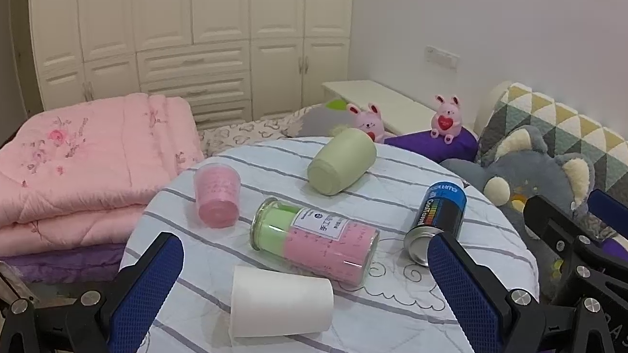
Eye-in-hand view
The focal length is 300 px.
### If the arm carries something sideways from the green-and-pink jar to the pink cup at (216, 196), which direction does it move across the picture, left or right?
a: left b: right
a

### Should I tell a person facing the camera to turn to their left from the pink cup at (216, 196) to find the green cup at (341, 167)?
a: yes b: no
a

